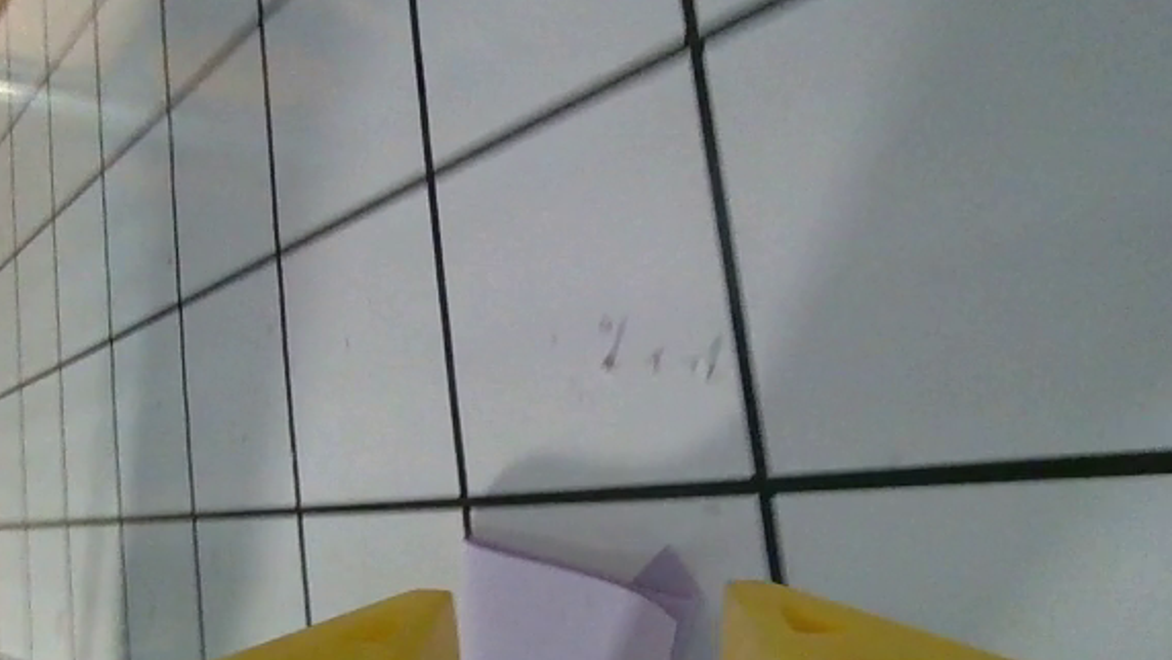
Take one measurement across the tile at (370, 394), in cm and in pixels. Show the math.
Real span ≈ 9.4 cm
Opposite edges: (354, 224), (380, 500)
Span in the image = √((380 − 354)² + (500 − 224)²) = 277 px
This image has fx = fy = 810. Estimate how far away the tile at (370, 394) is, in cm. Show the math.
Depth = focal length × real span / span in the image = 810 × 9.4 / 277 = 27.5 cm
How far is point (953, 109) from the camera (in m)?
0.145
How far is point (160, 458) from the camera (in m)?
0.400
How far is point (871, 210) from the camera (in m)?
0.156
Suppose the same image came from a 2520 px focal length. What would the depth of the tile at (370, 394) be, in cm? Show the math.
Depth = focal length × real span / span in the image = 2520 × 9.4 / 277 = 85.5 cm
